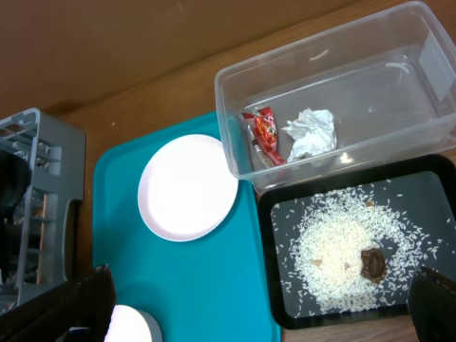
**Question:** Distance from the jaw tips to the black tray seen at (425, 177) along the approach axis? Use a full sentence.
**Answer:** In the gripper's forward direction, the gap from the tips to the black tray seen at (425, 177) measures 31.8 cm.

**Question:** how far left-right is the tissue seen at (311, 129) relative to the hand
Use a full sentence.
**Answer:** Seen from the wrist camera, the tissue seen at (311, 129) is offset from the fingertips by 7.2 cm to the right.

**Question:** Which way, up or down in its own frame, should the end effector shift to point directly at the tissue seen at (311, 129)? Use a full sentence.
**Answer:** In the tool frame, the vertical direction toward the tissue seen at (311, 129) is down.

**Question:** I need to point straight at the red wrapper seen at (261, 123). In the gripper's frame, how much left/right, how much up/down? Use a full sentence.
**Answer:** To line the gripper up with the red wrapper seen at (261, 123) in its own frame, it should move 0.1 cm to the left and 7.2 cm down.

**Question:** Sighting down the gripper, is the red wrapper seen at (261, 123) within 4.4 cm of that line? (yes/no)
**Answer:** No

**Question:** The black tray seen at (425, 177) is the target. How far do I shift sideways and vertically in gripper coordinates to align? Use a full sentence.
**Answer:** The in-plane displacement from the gripper axis to the black tray seen at (425, 177) amounts to 22.9 cm to the right and 11.8 cm down.

